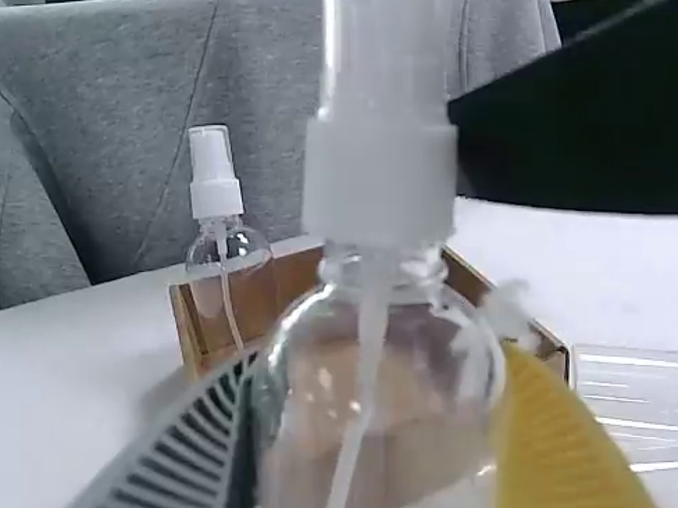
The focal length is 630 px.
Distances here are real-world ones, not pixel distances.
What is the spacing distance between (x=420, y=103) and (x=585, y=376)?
0.26m

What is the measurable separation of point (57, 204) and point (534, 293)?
0.35 meters

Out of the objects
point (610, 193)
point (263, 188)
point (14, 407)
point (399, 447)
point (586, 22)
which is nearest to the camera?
point (610, 193)

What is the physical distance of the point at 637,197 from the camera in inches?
3.28

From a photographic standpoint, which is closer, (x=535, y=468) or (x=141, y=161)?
(x=535, y=468)

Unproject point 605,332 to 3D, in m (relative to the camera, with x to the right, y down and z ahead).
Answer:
(0.153, 0.045, 0.359)

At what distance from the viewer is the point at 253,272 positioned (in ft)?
1.02

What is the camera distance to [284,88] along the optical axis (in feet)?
1.49

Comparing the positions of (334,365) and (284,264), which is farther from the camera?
(284,264)

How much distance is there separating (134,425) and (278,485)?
23.4 cm

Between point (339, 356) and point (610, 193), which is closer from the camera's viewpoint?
point (610, 193)

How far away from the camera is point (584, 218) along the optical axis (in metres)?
0.48

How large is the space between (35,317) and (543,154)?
0.43 m

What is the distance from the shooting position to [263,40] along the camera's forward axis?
438mm

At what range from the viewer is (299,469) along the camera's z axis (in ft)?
0.42

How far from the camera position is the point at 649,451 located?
283mm

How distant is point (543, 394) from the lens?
12.5cm

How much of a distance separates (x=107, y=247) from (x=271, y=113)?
16.8cm

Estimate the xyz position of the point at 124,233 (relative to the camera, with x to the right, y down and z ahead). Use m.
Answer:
(-0.166, -0.016, 0.490)

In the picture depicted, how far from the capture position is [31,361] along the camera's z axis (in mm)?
402

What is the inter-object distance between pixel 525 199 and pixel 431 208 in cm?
2.3

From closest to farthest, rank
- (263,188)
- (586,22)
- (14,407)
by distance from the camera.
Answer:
(14,407), (263,188), (586,22)

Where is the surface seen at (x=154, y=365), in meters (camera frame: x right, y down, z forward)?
(-0.111, 0.067, 0.384)
